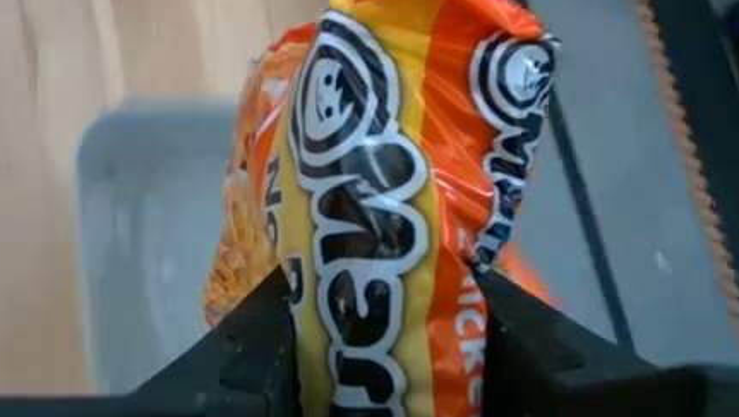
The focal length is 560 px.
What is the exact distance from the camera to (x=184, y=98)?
1.005 ft

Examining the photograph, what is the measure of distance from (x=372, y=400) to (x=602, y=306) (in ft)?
5.732

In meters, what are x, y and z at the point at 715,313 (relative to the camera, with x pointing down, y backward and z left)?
(0.336, -1.943, -1.106)

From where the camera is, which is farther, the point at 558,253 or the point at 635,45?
the point at 635,45

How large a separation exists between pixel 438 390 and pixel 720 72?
2.585m

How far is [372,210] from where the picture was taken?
77mm

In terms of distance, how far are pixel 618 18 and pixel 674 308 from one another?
3.180ft

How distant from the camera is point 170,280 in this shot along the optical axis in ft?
0.936

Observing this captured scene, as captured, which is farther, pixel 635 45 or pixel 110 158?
pixel 635 45

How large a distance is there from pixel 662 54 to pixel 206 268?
7.165 ft

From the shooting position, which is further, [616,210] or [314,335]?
[616,210]

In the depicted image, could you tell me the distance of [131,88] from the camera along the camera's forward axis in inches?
11.48

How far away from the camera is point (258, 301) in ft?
0.273

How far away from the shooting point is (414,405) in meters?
0.076

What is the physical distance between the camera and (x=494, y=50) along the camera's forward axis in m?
0.082

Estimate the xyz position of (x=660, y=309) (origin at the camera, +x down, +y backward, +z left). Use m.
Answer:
(0.305, -1.808, -0.874)

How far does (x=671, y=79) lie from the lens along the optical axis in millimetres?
2072
